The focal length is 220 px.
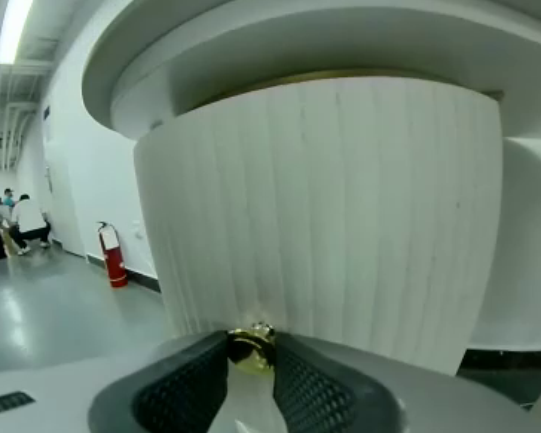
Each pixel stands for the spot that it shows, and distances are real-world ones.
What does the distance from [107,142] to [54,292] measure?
1264 mm

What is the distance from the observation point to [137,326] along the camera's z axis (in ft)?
3.178

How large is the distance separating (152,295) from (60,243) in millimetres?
2478

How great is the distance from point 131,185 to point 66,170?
4.543 feet

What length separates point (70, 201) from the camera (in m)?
1.818

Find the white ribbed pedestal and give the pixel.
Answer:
(348, 223)

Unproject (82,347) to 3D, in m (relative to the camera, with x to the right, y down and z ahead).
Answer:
(-0.909, 0.632, 0.783)

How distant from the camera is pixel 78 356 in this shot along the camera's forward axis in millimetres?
723

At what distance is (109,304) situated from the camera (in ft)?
3.786

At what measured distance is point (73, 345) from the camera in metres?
0.781

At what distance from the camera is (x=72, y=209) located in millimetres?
1824

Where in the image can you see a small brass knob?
(253, 341)

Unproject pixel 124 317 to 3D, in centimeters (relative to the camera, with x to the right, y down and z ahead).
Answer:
(-80.8, 55.8, 103.2)

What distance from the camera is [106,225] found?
127.3cm

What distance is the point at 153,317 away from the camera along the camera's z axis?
3.414ft
